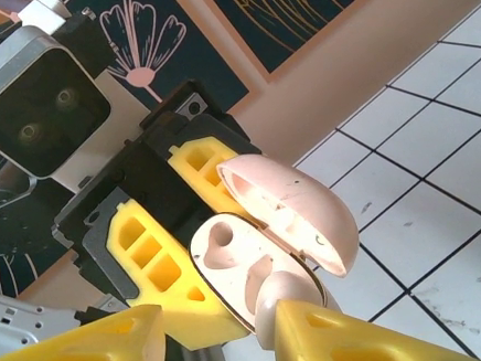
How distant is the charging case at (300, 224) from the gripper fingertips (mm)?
approx. 34 mm

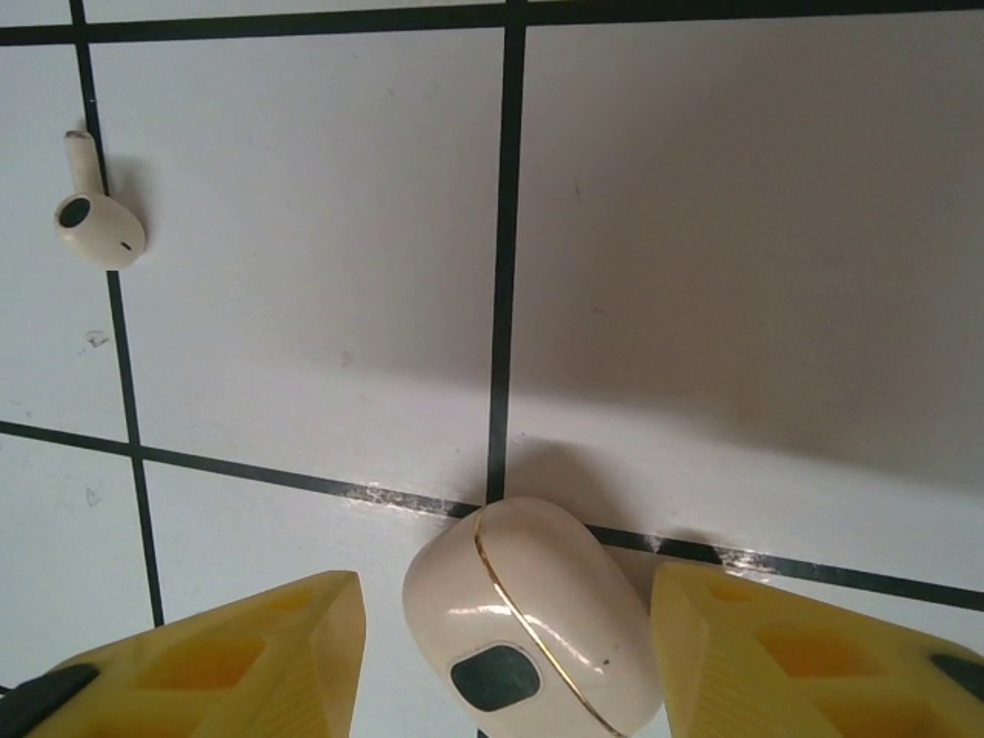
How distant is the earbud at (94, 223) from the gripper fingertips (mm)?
approx. 119 mm

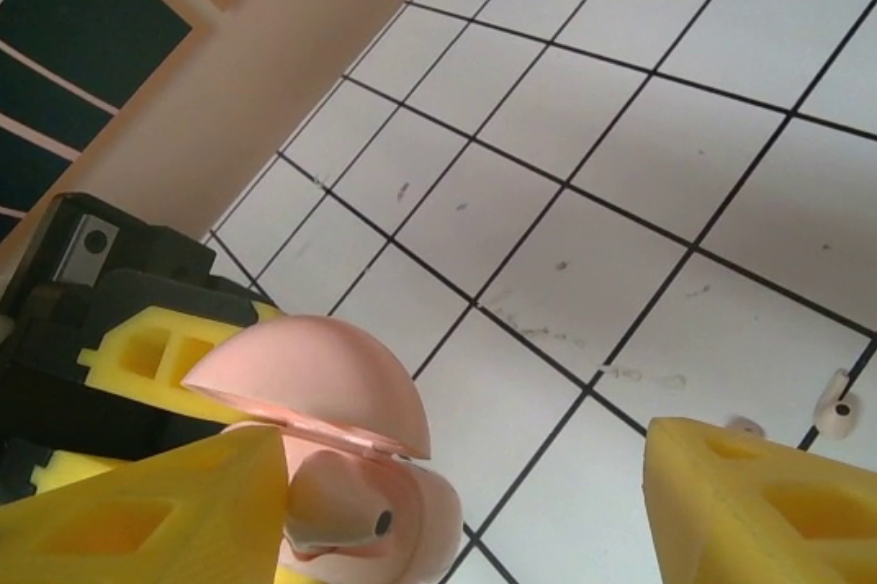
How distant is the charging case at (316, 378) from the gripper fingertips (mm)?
approx. 25 mm

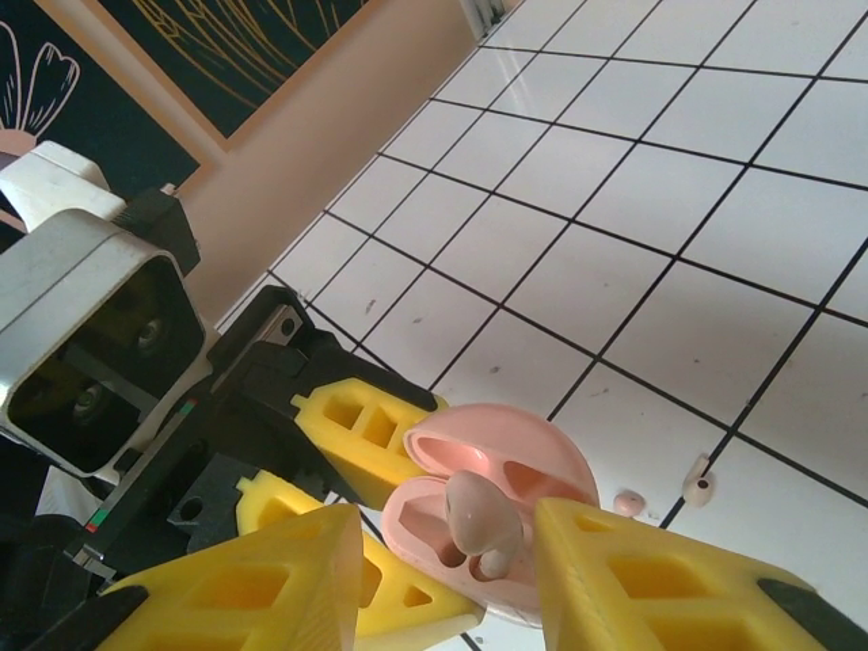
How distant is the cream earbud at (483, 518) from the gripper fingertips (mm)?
approx. 14 mm

